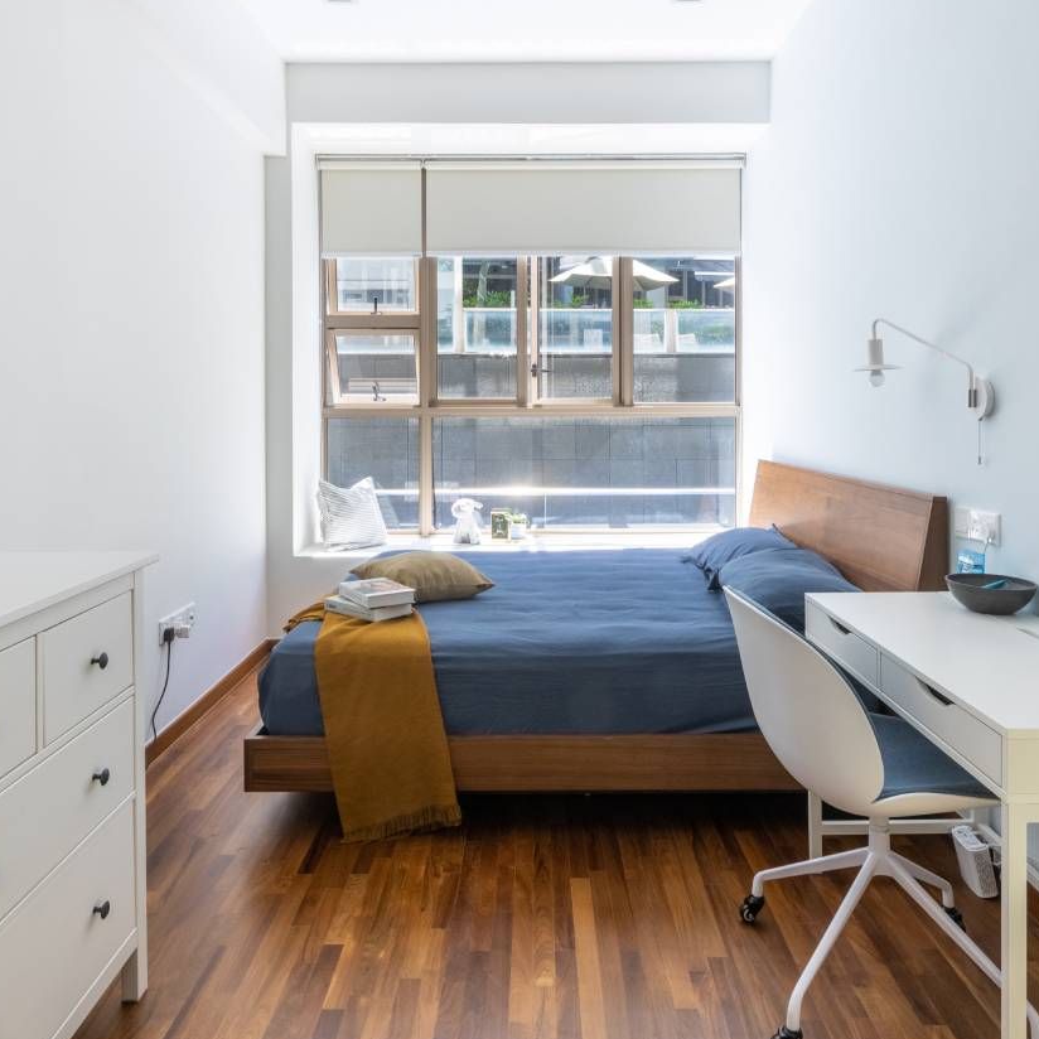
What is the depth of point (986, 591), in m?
2.12
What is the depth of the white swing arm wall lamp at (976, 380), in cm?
238.7
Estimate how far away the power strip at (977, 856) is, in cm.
218.2
